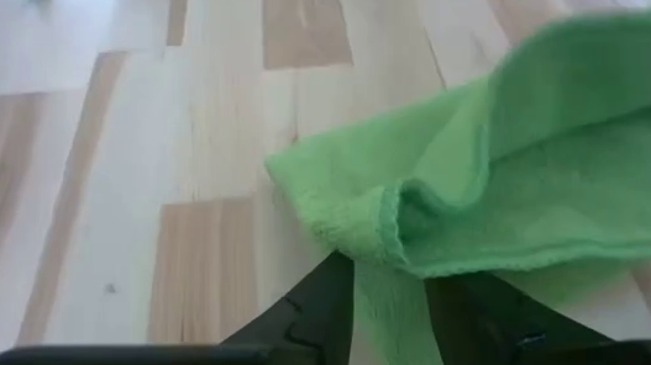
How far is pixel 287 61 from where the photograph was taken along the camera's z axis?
0.21 meters

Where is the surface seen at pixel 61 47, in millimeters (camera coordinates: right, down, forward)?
(-140, -72, 223)

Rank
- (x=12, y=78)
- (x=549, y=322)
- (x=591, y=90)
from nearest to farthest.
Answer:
(x=549, y=322) → (x=591, y=90) → (x=12, y=78)

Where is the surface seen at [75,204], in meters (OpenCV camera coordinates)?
(-0.101, 0.009, 0.169)

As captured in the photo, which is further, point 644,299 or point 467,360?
point 644,299

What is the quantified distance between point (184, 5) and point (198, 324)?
0.19m

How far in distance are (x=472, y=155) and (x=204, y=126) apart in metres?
0.12

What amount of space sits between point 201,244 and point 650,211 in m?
0.17

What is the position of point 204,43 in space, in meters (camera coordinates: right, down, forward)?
(-0.064, -0.074, 0.220)

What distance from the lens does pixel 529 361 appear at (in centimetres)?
5.4

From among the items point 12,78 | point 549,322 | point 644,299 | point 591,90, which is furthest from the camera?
point 12,78

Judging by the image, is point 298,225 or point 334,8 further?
point 334,8

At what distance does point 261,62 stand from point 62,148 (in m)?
0.10

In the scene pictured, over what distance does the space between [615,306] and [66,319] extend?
193 mm

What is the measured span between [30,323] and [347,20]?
7.83 inches

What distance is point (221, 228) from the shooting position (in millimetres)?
159

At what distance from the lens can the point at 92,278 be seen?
0.15 m

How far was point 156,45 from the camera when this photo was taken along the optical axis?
22.2cm

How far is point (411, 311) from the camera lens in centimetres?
13.2

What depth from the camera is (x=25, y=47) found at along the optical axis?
0.734ft

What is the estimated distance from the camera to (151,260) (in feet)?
0.50

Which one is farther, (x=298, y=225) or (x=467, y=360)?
(x=298, y=225)

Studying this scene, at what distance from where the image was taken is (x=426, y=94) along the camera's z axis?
0.19m
